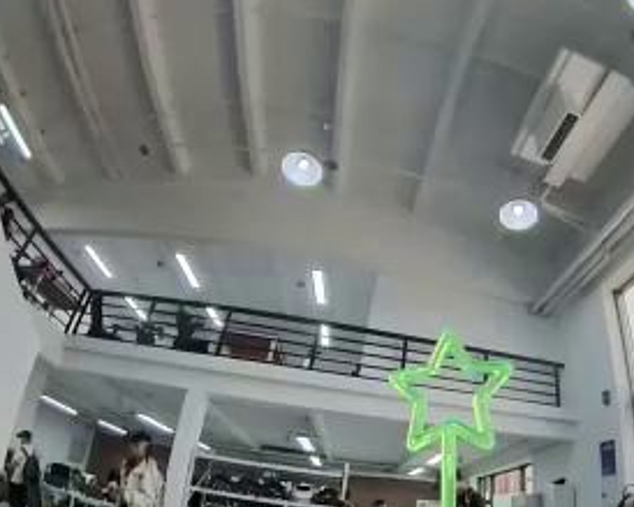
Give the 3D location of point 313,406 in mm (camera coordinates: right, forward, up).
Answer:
(-131, 4503, -1998)

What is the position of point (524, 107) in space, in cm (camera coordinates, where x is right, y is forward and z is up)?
(271.7, 460.0, 229.9)

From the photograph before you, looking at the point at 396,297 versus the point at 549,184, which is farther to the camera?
the point at 396,297

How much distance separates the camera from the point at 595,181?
4492 millimetres

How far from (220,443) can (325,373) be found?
17.826ft

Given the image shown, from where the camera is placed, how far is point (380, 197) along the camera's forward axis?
6.929 meters

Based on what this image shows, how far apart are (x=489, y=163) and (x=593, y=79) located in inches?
88.47

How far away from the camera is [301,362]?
5.490 meters

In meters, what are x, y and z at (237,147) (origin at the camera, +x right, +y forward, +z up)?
(-1.512, 7.163, 1.995)

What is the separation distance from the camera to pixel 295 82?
5.988 m

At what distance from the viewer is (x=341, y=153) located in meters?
6.287

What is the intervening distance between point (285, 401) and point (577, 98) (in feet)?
17.328

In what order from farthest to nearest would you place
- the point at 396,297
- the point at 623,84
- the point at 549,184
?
1. the point at 396,297
2. the point at 549,184
3. the point at 623,84

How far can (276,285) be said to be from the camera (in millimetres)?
8636

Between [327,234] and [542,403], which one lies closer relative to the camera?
[542,403]

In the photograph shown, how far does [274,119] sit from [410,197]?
2.771 meters

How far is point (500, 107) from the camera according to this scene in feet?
15.670

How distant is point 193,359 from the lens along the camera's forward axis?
507.6cm

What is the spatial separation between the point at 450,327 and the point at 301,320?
2414 millimetres

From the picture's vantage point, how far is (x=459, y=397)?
4.320 m

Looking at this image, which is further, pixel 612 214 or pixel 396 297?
pixel 396 297

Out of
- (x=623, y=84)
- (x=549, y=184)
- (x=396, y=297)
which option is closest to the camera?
(x=623, y=84)

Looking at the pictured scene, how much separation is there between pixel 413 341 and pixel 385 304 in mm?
878
